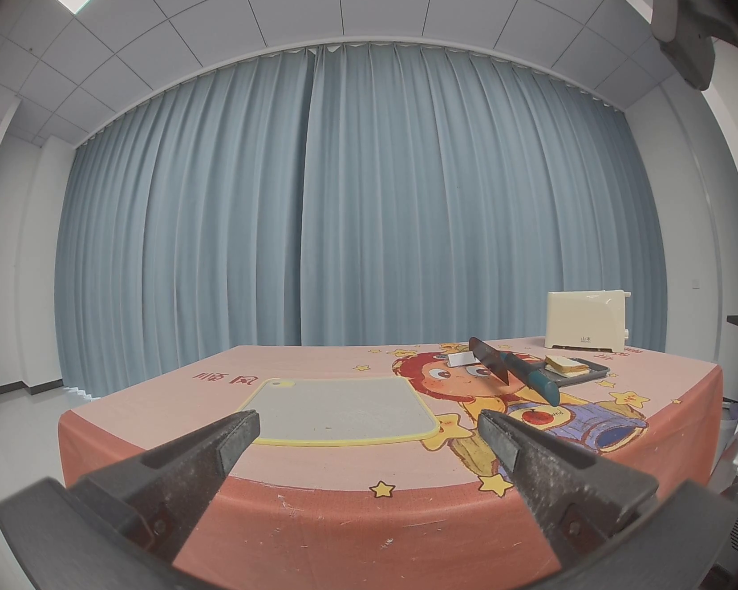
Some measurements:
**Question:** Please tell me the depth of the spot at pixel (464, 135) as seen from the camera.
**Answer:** 123.6 cm

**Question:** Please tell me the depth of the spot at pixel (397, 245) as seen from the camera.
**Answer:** 122.0 cm

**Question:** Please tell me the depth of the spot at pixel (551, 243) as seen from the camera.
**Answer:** 123.9 cm

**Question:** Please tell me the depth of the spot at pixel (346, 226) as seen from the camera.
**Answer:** 122.0 cm

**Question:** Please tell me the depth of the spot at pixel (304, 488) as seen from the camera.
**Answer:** 14.6 cm

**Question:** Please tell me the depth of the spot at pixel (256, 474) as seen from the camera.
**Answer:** 15.5 cm

